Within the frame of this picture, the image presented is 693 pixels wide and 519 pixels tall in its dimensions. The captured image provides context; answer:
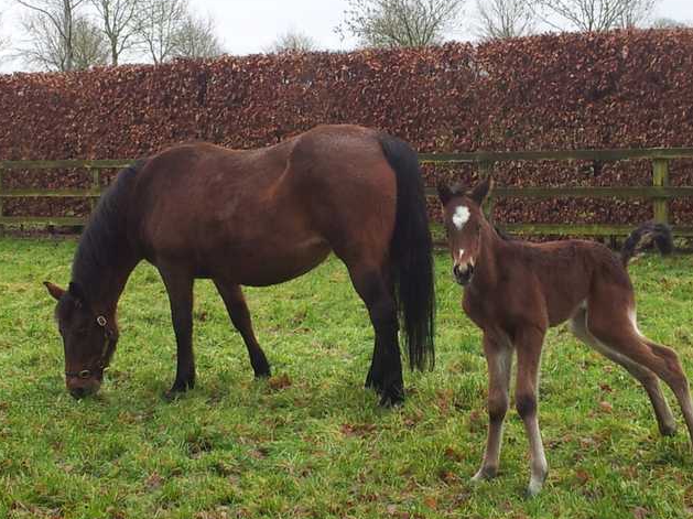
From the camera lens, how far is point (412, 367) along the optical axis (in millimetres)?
5087

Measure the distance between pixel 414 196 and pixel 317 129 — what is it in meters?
0.89

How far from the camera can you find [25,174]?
14190 mm

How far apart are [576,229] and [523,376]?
653cm

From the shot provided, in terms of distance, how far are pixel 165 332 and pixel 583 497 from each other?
187 inches

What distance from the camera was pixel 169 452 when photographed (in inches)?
173

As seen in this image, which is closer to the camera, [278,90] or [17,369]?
[17,369]

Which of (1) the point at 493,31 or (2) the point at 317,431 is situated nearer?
(2) the point at 317,431

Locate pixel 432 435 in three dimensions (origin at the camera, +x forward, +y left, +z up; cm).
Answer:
(450, -51, -105)

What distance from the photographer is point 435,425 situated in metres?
4.67

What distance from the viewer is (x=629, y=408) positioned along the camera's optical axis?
4.72 meters

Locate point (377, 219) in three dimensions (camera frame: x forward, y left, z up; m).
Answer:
(5.05, -0.21, 0.27)

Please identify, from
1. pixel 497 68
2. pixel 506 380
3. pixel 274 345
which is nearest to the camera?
pixel 506 380

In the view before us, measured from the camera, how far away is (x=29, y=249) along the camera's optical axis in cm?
1236

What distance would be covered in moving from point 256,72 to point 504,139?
13.8 ft

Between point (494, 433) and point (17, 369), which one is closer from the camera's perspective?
point (494, 433)

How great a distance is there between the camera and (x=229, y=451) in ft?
14.5

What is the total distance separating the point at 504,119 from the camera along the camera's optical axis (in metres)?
10.8

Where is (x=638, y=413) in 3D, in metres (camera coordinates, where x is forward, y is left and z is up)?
(4.62, -1.80, -0.95)

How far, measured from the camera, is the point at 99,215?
5784 millimetres

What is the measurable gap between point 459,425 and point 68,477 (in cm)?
223

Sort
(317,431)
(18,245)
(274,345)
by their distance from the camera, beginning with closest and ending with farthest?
(317,431)
(274,345)
(18,245)

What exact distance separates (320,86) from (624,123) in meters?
4.60
